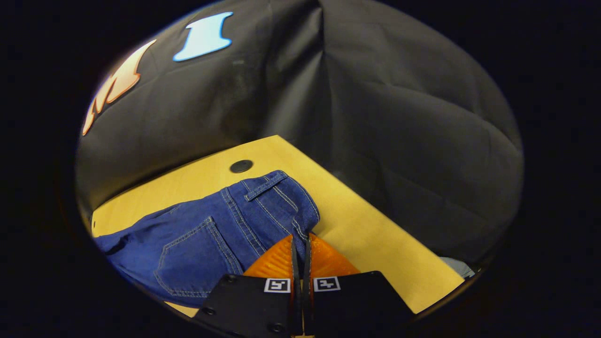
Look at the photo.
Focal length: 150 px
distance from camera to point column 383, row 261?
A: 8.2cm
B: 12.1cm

B: 12.1cm

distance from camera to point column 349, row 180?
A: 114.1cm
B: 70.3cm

B: 70.3cm

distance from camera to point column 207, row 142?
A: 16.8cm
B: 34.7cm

B: 34.7cm

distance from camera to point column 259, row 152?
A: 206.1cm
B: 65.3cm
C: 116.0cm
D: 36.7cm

D: 36.7cm

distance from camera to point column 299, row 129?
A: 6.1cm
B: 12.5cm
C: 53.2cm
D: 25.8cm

C: 53.2cm

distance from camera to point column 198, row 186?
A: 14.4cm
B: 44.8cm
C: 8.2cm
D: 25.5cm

D: 25.5cm

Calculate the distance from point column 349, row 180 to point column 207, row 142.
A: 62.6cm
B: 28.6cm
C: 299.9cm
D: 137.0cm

A: 62.6cm

